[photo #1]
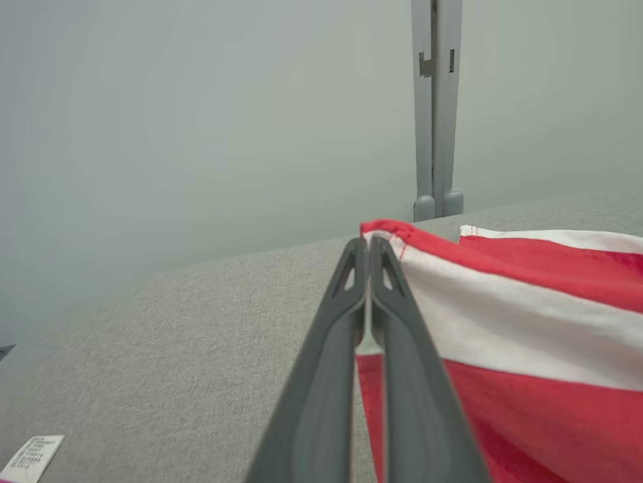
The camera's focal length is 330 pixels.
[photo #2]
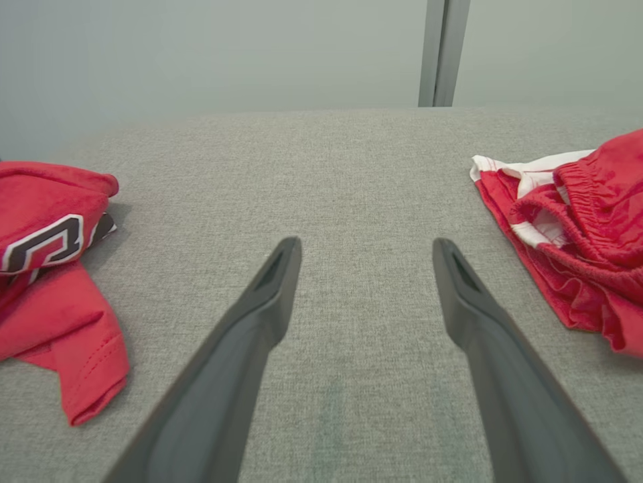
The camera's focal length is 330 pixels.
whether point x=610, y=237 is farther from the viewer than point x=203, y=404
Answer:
yes
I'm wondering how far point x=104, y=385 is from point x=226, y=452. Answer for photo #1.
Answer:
12.3 cm
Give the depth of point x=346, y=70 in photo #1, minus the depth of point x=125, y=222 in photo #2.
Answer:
24.8 cm
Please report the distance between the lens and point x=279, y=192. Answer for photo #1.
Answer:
60.4 cm
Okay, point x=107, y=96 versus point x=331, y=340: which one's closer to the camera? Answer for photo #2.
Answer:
point x=331, y=340
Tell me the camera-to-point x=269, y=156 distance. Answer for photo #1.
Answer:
56.6 cm
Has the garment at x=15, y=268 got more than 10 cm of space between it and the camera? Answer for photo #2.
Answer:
yes
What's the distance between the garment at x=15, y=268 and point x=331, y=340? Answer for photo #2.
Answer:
17.1 cm
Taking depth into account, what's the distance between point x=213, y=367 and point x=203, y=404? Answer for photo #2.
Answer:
0.7 cm
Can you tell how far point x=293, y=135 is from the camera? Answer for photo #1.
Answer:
54.9 cm
